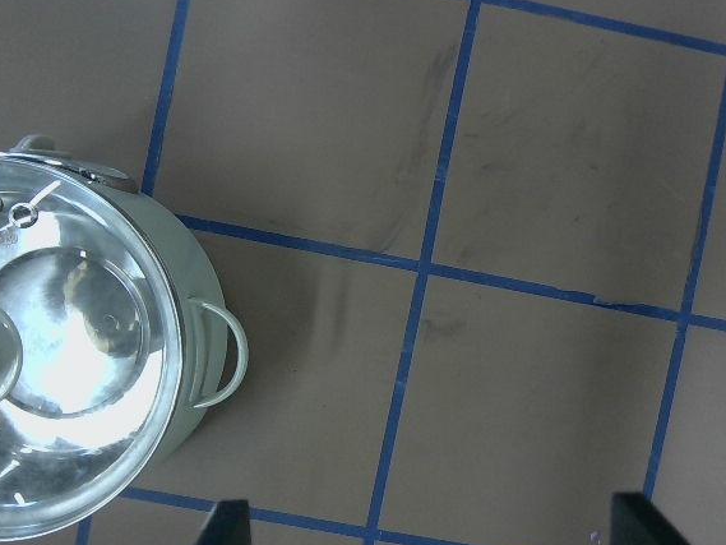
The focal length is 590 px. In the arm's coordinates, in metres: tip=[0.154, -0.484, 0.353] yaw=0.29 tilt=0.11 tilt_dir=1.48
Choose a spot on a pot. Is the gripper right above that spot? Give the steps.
Pot: at (102, 322)
Where the gripper would land: (380, 362)
Gap right in the image ≈ -0.215 m
Gap up in the image ≈ 0.042 m
Image right, in the arm's axes = (cos(yaw), sin(yaw)) = (cos(0.29), sin(0.29)) = (0.958, 0.286)
Image up, in the arm's axes = (-sin(yaw), cos(yaw)) = (-0.286, 0.958)
Move = gap right · image right + gap up · image up = -0.215 · (0.958, 0.286) + 0.042 · (-0.286, 0.958) = (-0.218, -0.021) m
New position = tip + move = (0.154, -0.484) + (-0.218, -0.021) = (-0.064, -0.505) m
Length of the move = √((-0.218)² + (-0.021)²) = 0.219 m
Lined up (within 0.02 m)? 0.219 ≥ 0.02, so no
